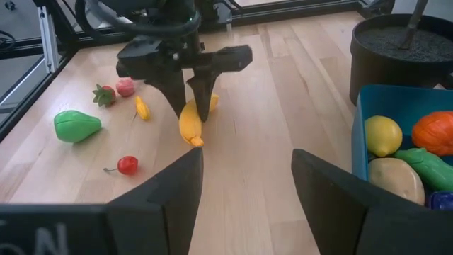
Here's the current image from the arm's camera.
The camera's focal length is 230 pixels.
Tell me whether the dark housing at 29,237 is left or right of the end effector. Left.
